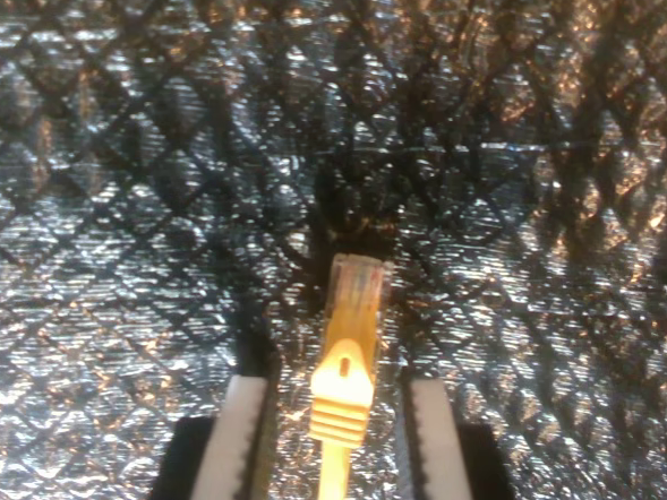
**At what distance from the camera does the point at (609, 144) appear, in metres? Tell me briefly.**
The point at (609, 144) has a depth from the camera of 0.127 m.

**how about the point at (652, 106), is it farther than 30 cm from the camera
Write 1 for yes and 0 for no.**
0

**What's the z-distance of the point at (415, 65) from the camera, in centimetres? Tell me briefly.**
The camera sees the point at (415, 65) at a depth of 11.5 cm.

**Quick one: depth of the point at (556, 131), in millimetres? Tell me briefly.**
Seen from the camera, the point at (556, 131) lies at a depth of 124 mm.

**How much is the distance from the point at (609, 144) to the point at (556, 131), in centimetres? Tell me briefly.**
The point at (556, 131) lies at a distance from the point at (609, 144) of about 1.1 cm.

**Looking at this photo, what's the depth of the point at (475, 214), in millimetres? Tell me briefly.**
From the lens, the point at (475, 214) is about 130 mm away.

